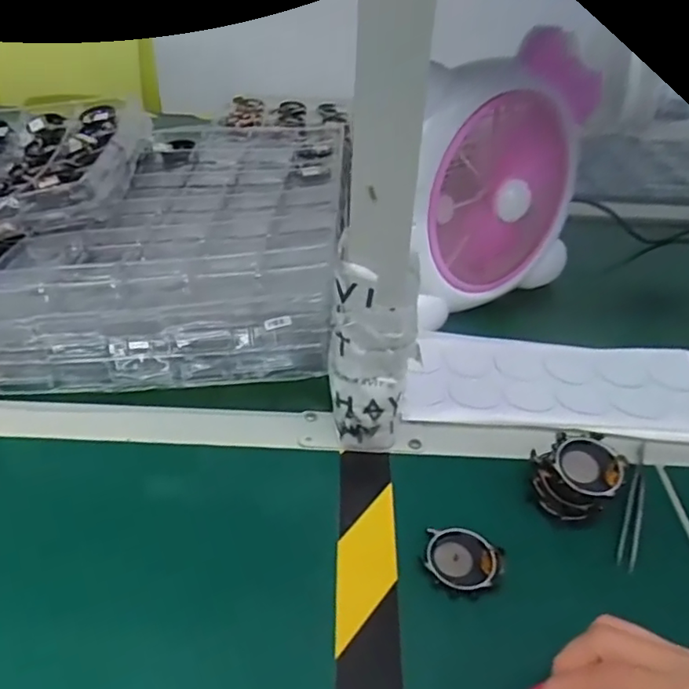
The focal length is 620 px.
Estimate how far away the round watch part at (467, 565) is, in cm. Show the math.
Opposite edges: (422, 562), (503, 562)
True size across the line of sight ≈ 5.4 cm
Apparent size = 503 - 422 = 81 px
Depth = focal length * true size / apparent size = 620 * 5.4 / 81 = 41.3 cm
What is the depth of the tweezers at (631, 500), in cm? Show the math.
Opposite edges: (641, 443), (621, 565)
True size across the line of sight ≈ 9.0 cm
Apparent size = sqrt((641 - 621)^2 + (565 - 443)^2) = 124 px
Depth = focal length * true size / apparent size = 620 * 9.0 / 124 = 45.0 cm
